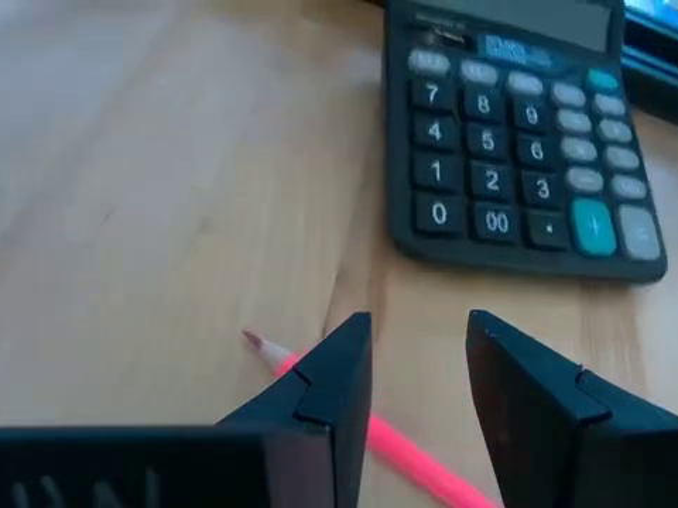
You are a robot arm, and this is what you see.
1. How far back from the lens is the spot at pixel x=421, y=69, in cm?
around 17.8 centimeters
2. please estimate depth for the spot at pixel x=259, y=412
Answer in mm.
around 62 millimeters
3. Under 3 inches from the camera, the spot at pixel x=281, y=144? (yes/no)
no
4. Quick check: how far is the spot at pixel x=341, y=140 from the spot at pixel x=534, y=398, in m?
around 0.138 meters
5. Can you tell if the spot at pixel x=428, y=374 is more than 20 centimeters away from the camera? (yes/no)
no
